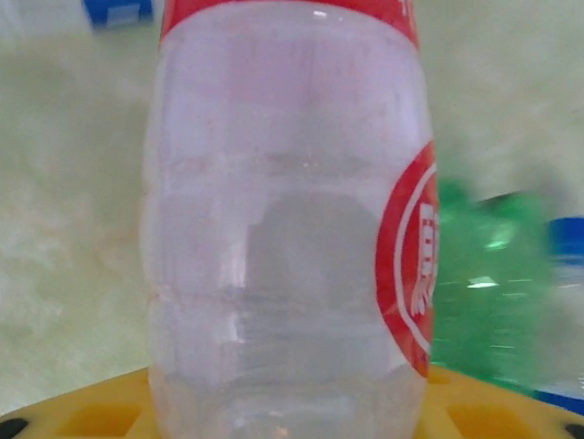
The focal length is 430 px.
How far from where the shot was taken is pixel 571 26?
0.227 m

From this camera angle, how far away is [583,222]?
177mm

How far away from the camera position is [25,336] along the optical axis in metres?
0.152

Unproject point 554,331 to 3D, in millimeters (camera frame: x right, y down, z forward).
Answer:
(125, 54, 205)

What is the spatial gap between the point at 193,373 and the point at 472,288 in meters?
0.114

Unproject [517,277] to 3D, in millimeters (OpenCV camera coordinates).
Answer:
(77, 20, 147)

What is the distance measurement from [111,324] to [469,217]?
0.441 ft

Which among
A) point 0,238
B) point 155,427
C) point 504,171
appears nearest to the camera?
point 155,427

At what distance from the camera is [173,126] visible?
63 mm

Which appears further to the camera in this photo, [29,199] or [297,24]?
[29,199]

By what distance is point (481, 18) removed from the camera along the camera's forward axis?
21.3cm

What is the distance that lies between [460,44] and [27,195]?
0.202m

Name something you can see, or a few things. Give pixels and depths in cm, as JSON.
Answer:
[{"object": "red label", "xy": [401, 267], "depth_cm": 6.2}]

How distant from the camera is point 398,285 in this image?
2.40 inches

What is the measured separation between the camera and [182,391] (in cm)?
5.7

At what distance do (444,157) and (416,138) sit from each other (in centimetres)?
14.4

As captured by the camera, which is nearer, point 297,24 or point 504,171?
point 297,24

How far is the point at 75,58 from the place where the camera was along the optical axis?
0.541 ft
